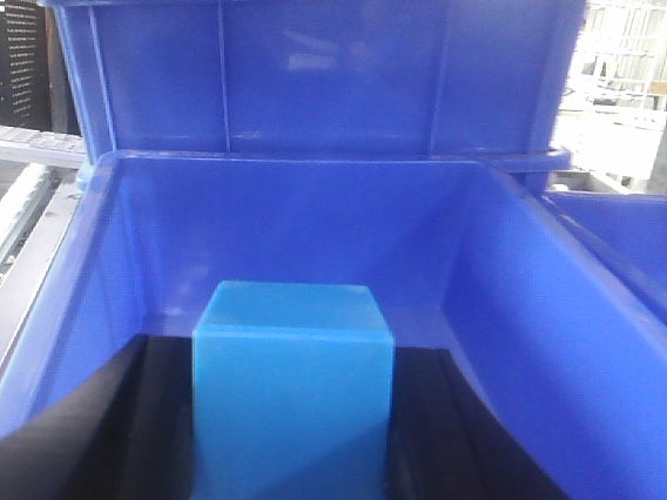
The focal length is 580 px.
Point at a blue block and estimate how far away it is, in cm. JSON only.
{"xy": [291, 387], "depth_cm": 10.3}
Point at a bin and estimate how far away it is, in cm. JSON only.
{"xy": [526, 304], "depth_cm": 43.8}
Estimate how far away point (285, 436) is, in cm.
10.6
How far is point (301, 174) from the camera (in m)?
0.530
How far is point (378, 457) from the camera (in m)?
0.104
